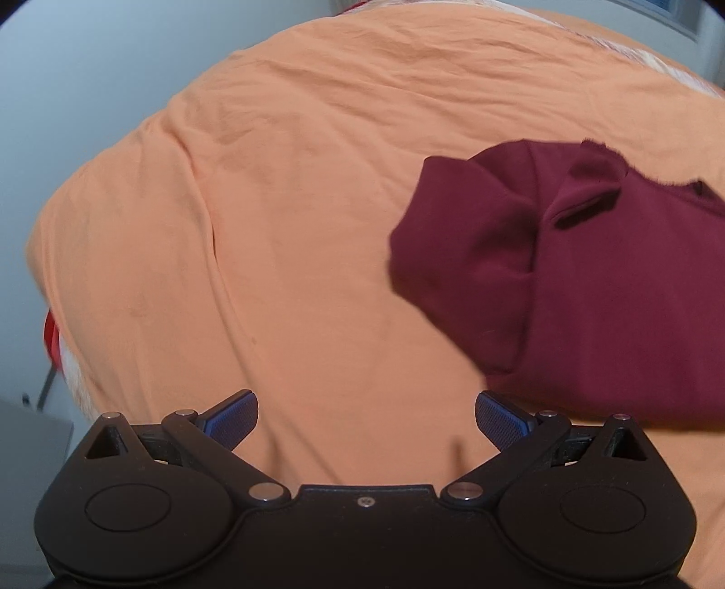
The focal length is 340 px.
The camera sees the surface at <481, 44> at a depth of 15in.
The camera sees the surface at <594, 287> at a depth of 9in.
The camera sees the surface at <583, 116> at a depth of 12in.
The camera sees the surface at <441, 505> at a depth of 2in.
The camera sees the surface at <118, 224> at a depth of 13in.
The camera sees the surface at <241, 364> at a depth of 9in.
